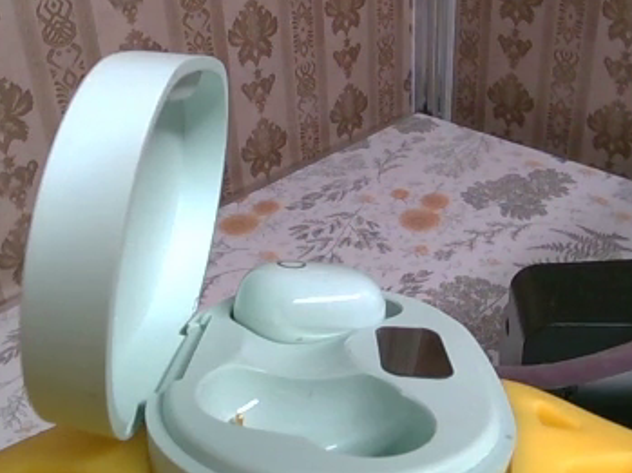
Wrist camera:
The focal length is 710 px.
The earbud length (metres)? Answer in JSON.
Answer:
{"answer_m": 0.020}
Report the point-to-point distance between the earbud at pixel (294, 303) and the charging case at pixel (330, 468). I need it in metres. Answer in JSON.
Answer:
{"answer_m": 0.032}
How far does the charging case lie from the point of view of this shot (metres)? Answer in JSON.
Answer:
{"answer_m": 0.061}
